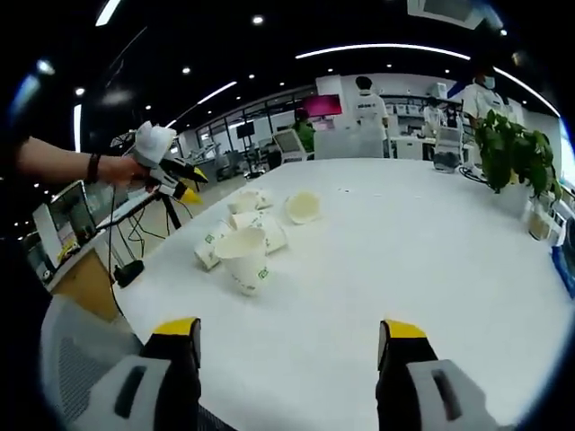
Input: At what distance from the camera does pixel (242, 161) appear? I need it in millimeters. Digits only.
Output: 4879
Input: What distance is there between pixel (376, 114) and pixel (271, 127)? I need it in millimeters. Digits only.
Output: 3756
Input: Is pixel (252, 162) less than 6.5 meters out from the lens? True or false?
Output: true
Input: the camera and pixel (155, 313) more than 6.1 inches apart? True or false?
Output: true
